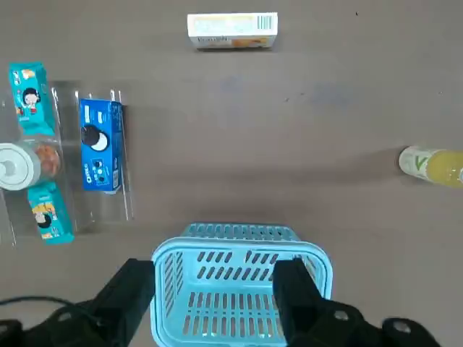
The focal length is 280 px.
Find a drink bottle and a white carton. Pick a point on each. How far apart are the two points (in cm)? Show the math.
Drink bottle: pixel (434, 164), depth: about 50.8 cm
White carton: pixel (232, 31), depth: about 48.6 cm
Difference across the image: about 43.6 cm
Depth difference = 50.8 - 48.6 = 2.2 cm
Straight-line distance = sqrt(difference across the image^2 + depth difference^2) = sqrt(43.6^2 + 2.2^2) = 43.7 cm
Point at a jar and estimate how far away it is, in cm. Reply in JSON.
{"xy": [44, 160], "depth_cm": 48.3}
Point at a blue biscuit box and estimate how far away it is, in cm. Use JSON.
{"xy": [100, 144], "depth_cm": 53.4}
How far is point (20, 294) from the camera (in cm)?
69.3
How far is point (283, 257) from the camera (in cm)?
66.8
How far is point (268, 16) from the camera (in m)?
0.480
